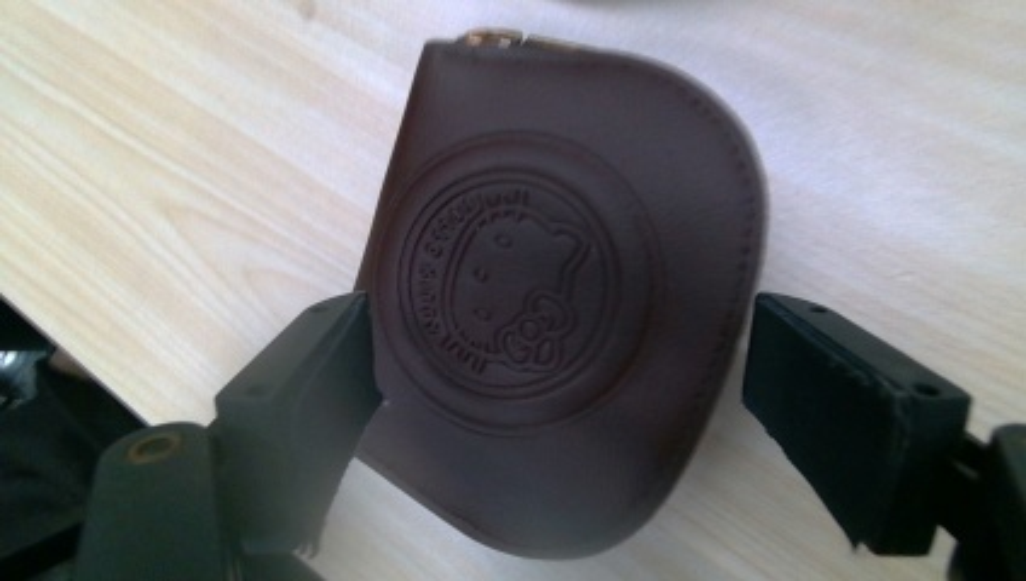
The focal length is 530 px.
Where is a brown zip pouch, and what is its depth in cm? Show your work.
Pixel: (560, 267)
Endpoints: (483, 542), (619, 54)
Apparent size = √((619 − 483)² + (542 − 54)²) = 507 px
Actual size ≈ 10.8 cm
Depth = focal length × actual size ÷ apparent size = 530 × 10.8 ÷ 507 = 11.3 cm
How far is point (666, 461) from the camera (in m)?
0.105
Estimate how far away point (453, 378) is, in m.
0.117
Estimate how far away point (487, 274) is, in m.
0.114
